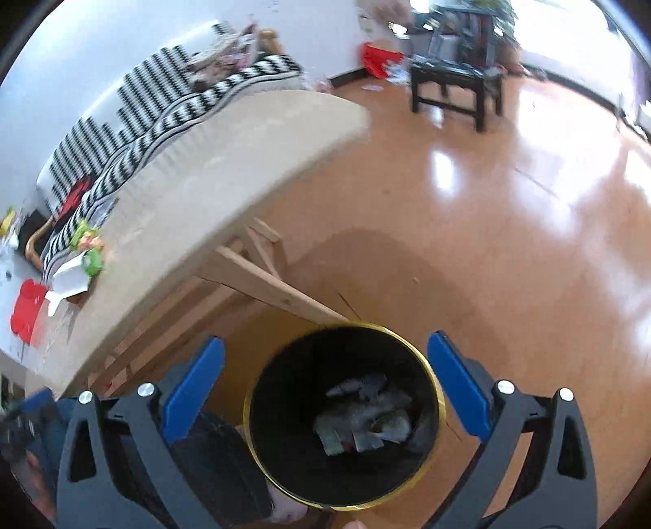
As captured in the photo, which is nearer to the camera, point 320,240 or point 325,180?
point 320,240

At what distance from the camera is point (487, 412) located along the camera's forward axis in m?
0.058

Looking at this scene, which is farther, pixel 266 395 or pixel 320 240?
pixel 320 240

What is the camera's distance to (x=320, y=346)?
13.38 inches

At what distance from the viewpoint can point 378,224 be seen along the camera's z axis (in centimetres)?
72.9

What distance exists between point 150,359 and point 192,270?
0.425m

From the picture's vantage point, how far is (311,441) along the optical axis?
14.72 inches

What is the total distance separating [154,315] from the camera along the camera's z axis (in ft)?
1.614

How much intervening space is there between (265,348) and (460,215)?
2.195 ft

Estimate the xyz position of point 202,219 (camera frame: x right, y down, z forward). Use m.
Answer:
(-0.112, -0.044, 0.202)

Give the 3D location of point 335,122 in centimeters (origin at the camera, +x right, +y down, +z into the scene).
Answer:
(1.0, -15.5, 23.3)

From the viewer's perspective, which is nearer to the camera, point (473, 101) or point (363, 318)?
point (363, 318)

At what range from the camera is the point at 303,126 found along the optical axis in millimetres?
250

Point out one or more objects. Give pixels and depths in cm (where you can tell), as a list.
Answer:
- white box (70, 276)
- table (228, 171): 24.2 cm

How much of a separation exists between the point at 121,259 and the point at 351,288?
20.37 inches

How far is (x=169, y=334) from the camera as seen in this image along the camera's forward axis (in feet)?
1.463

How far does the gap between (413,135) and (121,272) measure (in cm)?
114.9

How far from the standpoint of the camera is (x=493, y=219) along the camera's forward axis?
2.014ft
